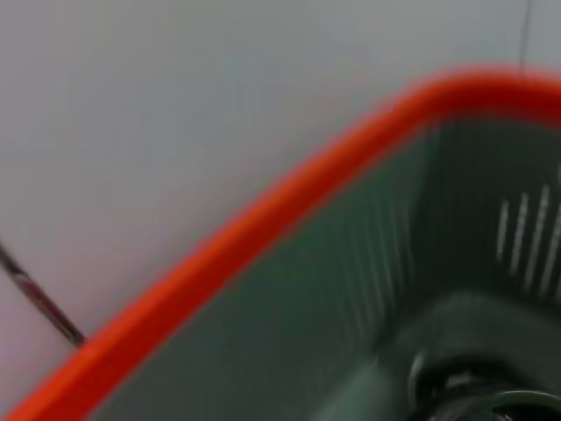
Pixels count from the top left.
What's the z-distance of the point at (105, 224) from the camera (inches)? About 8.9 inches.
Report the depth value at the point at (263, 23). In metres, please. The point at (263, 23) sits about 0.240 metres away.
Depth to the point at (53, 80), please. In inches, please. Estimated at 7.3 inches.
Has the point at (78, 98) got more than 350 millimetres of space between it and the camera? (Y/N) N
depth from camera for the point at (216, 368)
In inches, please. About 10.1 inches from the camera.
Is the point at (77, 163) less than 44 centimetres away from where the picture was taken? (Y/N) Y
